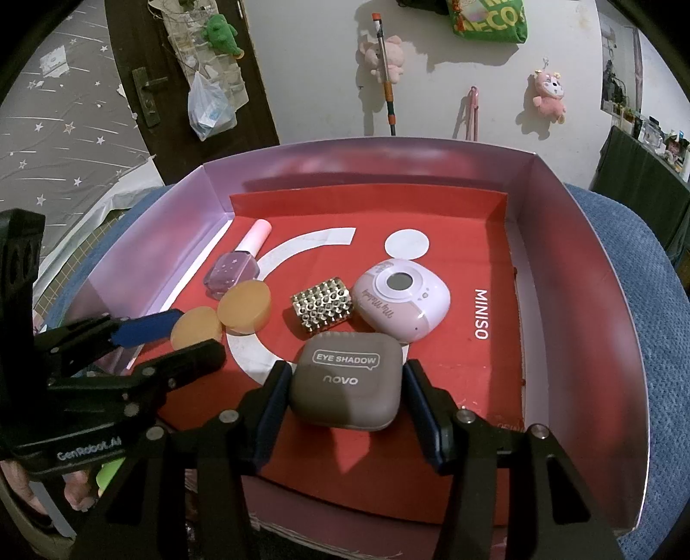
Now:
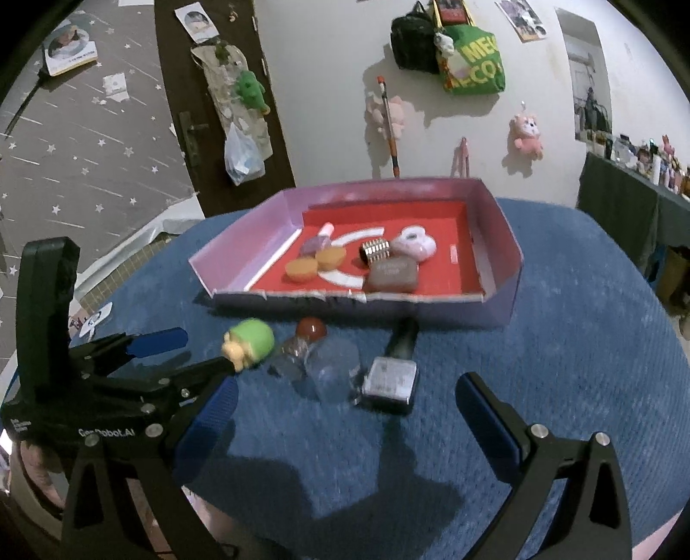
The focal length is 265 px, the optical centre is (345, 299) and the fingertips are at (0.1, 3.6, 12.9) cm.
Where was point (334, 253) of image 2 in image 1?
[248, 302]
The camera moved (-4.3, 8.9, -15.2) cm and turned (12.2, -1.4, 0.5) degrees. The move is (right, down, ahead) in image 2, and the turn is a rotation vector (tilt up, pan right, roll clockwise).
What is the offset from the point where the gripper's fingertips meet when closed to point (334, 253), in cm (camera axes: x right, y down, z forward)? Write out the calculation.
In image 1: (248, 302)
Lens distortion: small
Corrected for the turn = (248, 302) rotated by (-12.2, 1.4, -0.5) degrees = (253, 360)
Parallax in y = 360 − 253 = 107 px
Pixels from centre = 360 − 299 = 61 px
Depth = (focal length × move down − pixels from centre × move ahead) ÷ parallax = (265 × 8.9 − 61 × (-15.2)) ÷ 107 = (2358.5 − (-927.2)) ÷ 107 = 3285.7 ÷ 107 = 30.7 cm
Right of the camera = (x − centre x) × depth ÷ focal length = (334 − 345) × 30.7 ÷ 265 = -1.3 cm
Down from the camera = (y − centre y) × depth ÷ focal length = (253 − 299) × 30.7 ÷ 265 = -5.3 cm
Offset = (right, down, depth) − fingertips = (-1.3, -5.3, 30.7) − (0.1, 3.6, 12.9) = (-1.4, -8.9, 17.8) cm
Would the fingertips close on that exact spot? no
